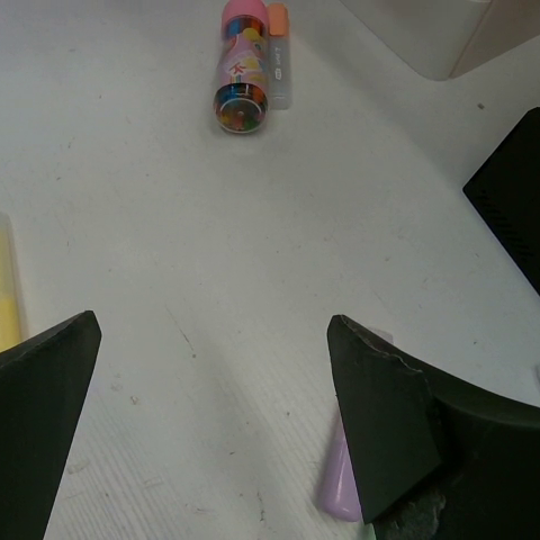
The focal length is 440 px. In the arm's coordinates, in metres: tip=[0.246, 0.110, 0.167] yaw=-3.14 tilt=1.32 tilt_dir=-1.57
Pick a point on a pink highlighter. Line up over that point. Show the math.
Pink highlighter: pixel (339, 501)
Where the gripper would land: (217, 400)
Gap right in the picture ≈ 0.073 m
Gap up in the picture ≈ -0.059 m
Picture right, in the arm's axes = (cos(yaw), sin(yaw)) = (cos(-3.14), sin(-3.14)) = (-1.000, -0.002)
Picture up, in the arm's axes = (-sin(yaw), cos(yaw)) = (0.002, -1.000)
Move = gap right × picture right + gap up × picture up = 0.073 × (-1.000, -0.002) + (-0.059) × (0.002, -1.000) = (-0.073, 0.059) m
Goal = tip + move = (0.246, 0.110) + (-0.073, 0.059) = (0.173, 0.169) m
Length of the move = √((-0.073)² + 0.059²) = 0.094 m
Lined up to begin with (within 0.02 m)? 0.094 ≥ 0.02, so no
